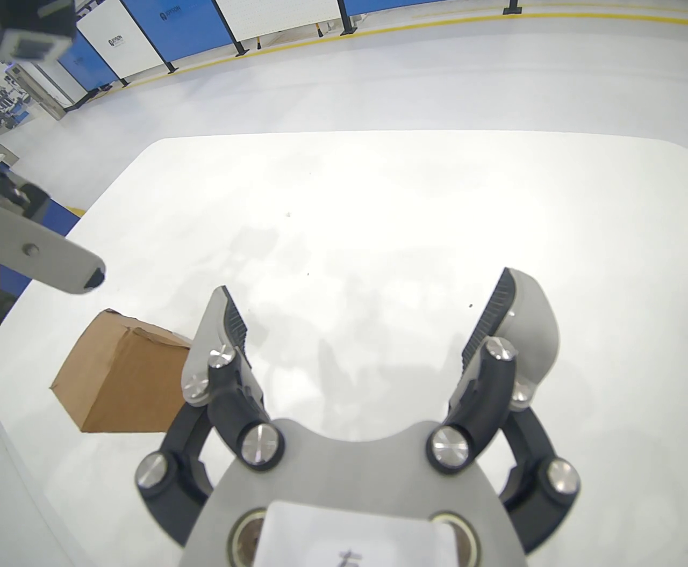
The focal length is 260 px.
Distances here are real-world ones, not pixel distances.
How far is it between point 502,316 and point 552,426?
0.168 m

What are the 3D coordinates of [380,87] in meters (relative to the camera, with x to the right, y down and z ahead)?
(0.199, -1.274, 1.758)

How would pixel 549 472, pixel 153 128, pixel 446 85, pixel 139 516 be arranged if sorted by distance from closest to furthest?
pixel 549 472, pixel 139 516, pixel 446 85, pixel 153 128

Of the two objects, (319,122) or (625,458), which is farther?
(319,122)

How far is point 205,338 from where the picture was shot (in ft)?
0.289

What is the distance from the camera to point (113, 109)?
3.383 m

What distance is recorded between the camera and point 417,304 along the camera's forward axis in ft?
0.816

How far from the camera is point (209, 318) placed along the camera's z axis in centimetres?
9.4

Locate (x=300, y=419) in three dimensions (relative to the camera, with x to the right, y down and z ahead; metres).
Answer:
(-0.045, 0.128, 0.221)

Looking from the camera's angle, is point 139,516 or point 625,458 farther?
point 139,516

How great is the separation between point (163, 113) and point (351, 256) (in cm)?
360.8

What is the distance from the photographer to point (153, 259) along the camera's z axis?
381 millimetres

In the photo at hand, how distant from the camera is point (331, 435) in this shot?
0.209 metres

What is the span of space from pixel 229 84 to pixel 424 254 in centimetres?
329.0

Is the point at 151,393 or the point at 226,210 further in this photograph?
the point at 226,210

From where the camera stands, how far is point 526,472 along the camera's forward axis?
0.067 meters

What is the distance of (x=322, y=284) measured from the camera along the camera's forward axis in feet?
0.936

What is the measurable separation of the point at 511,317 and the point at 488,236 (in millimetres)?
219

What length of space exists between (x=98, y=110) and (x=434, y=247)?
5795 mm

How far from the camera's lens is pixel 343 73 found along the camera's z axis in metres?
2.005

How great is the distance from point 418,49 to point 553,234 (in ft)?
7.746

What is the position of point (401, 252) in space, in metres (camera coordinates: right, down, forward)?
(0.055, -0.022, 0.282)

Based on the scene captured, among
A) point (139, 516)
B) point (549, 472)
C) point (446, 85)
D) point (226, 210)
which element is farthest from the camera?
point (446, 85)
